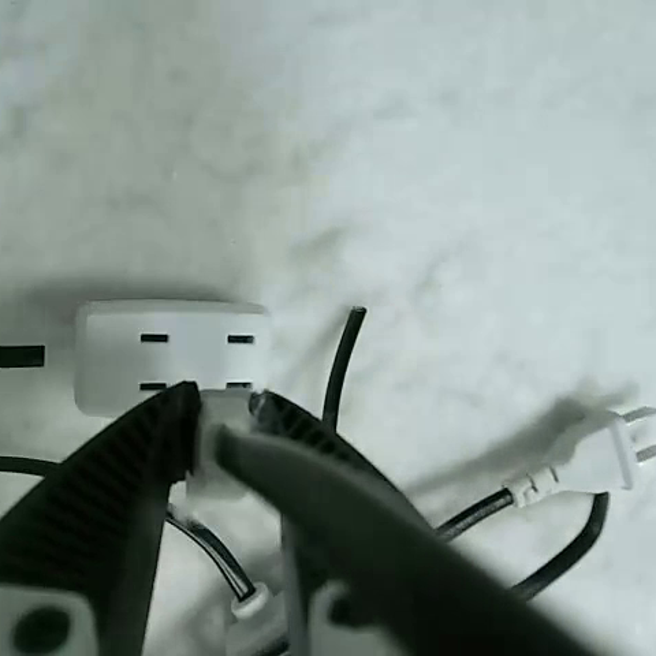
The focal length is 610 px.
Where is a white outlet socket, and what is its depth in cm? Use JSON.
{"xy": [171, 357], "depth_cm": 15.6}
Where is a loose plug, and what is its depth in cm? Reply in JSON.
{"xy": [603, 451], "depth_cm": 17.6}
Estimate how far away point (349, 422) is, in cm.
17.7
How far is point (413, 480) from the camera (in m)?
0.180
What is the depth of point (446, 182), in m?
0.178
